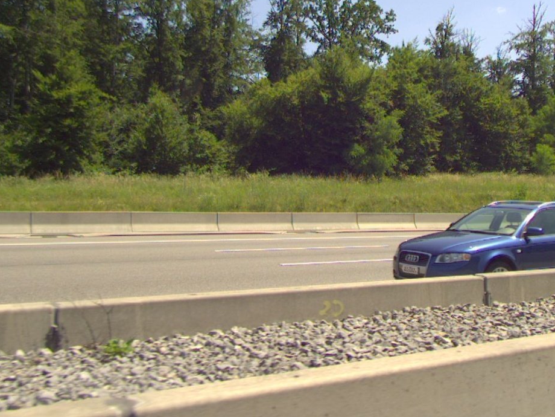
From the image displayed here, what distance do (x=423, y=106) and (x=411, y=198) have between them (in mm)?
19770

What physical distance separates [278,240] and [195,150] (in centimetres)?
2755

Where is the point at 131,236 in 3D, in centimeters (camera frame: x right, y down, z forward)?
(-475, 88, 1986)

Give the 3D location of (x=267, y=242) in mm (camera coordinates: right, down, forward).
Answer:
(-274, 989, 18476)

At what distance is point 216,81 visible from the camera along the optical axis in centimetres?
7046

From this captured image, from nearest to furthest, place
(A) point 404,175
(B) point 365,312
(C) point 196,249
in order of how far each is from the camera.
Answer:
(B) point 365,312
(C) point 196,249
(A) point 404,175

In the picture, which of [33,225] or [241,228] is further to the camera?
[241,228]

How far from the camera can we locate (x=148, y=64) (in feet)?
248

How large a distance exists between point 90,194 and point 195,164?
18729 millimetres

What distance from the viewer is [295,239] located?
64.6ft

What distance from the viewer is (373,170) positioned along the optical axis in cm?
4593

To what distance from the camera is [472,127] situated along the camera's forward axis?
63.3 meters

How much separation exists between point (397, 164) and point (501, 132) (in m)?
15.7

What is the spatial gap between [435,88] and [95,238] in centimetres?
4123

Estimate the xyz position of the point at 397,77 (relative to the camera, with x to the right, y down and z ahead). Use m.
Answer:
(10.61, -11.11, 51.51)

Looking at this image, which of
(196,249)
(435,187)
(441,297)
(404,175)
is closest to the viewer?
(441,297)

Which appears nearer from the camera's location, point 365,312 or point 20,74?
point 365,312

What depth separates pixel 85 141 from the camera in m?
43.3

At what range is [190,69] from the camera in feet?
225

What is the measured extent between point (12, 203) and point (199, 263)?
17081mm

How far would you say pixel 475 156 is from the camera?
5906cm

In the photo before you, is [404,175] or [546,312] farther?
[404,175]

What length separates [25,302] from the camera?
7934 mm
